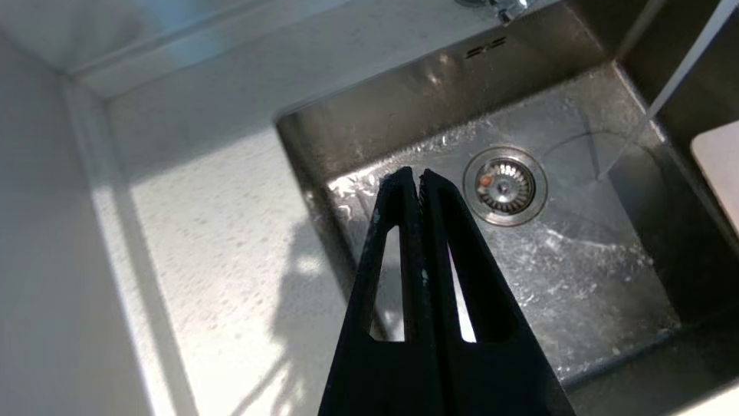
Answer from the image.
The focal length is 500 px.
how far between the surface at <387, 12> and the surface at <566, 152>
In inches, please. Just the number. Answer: 13.0
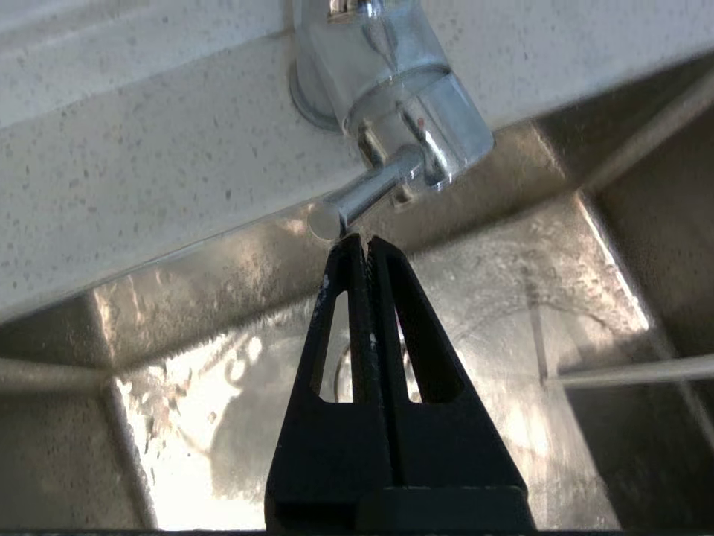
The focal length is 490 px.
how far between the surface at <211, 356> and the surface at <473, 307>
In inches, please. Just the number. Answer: 9.5
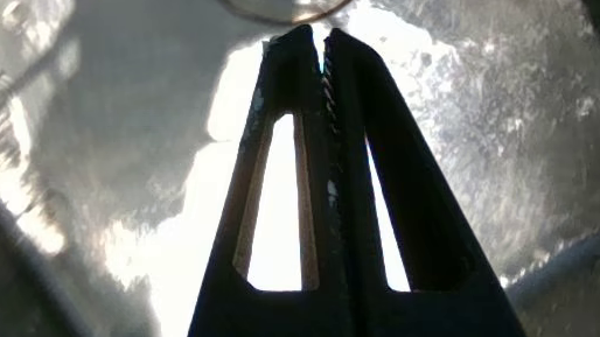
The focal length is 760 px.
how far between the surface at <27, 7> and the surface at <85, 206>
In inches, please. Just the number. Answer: 4.9
